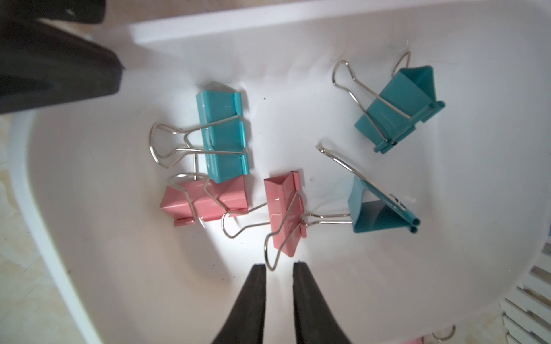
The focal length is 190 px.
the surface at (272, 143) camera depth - 14.1 centimetres.
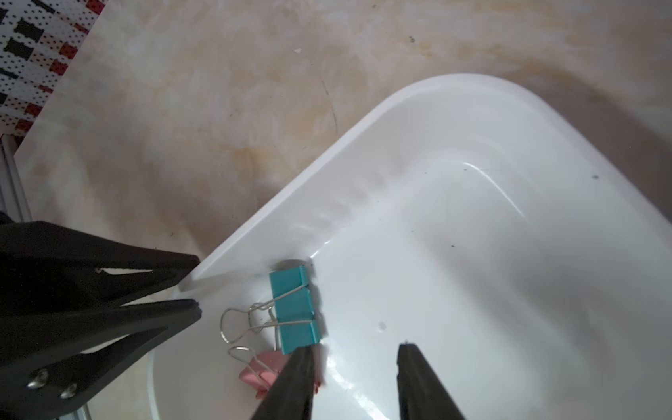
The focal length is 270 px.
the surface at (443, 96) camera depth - 12.2 centimetres.
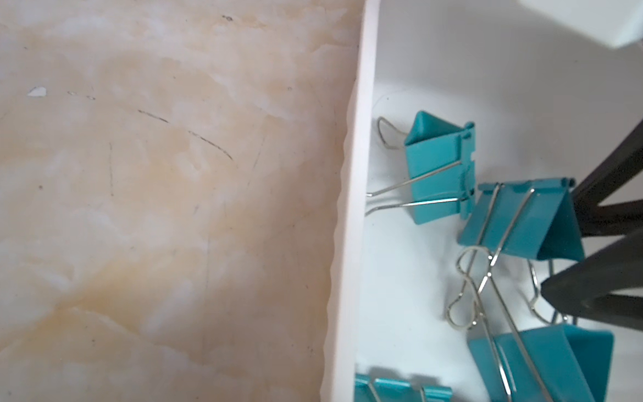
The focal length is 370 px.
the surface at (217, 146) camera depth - 18.2 centimetres.
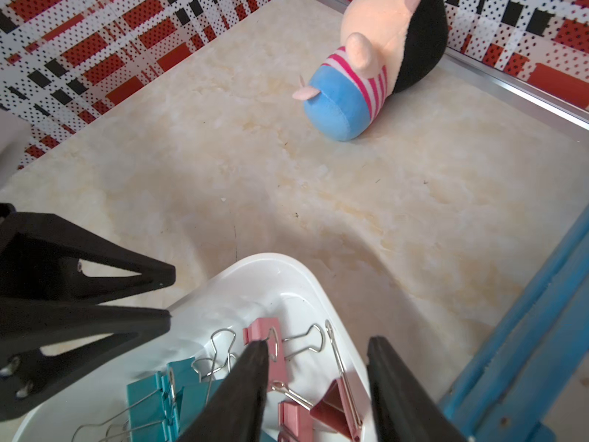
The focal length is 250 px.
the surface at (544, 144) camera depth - 22.9 centimetres.
